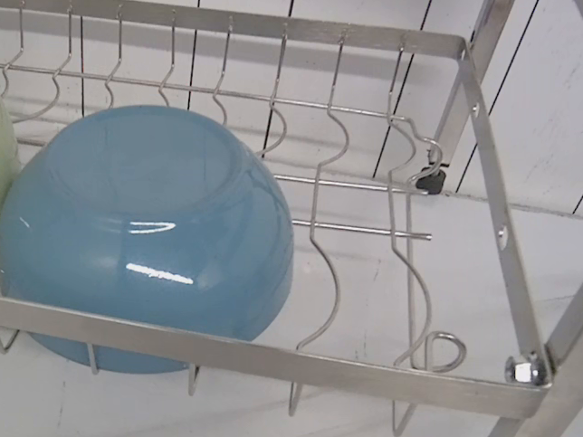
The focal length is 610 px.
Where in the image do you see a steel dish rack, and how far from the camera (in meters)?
(192, 339), 0.171 meters

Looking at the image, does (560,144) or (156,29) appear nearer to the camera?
(156,29)

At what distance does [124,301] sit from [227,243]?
0.120 feet

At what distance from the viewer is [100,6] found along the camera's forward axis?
0.34 meters

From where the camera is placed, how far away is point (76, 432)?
0.697 ft

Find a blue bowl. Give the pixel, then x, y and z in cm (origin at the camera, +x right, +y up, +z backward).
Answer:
(147, 237), at (-4.3, -0.5, -17.9)

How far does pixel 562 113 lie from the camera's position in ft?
1.32

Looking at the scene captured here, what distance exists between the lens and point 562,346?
178mm

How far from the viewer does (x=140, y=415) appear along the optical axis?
226 mm

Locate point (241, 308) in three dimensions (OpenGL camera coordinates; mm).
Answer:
(-16, -26, -190)

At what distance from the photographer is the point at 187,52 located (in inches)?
14.30

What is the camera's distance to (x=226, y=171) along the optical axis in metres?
0.21

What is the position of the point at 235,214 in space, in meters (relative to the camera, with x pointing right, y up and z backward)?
(-0.019, 0.001, -0.197)

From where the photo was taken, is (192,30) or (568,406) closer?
(568,406)

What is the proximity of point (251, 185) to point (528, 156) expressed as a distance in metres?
0.25

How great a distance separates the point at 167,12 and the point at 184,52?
0.090 ft

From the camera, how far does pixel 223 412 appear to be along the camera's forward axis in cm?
23.8

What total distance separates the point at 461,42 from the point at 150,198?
238mm

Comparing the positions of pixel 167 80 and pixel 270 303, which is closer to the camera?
pixel 270 303
